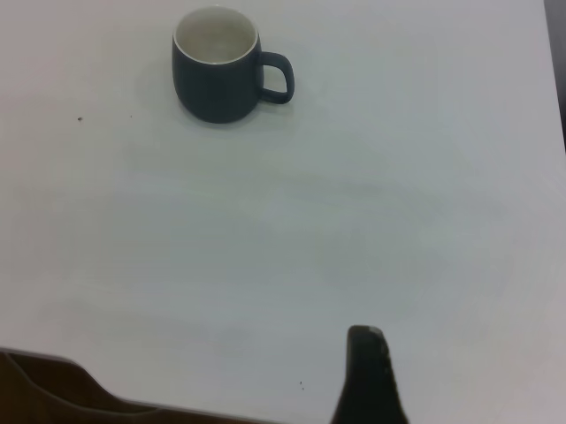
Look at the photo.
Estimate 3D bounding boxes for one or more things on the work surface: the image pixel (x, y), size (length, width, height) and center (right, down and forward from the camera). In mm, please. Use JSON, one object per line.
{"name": "dark gray mug", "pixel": [218, 58], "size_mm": [115, 91, 82], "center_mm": [-56, -143, 557]}

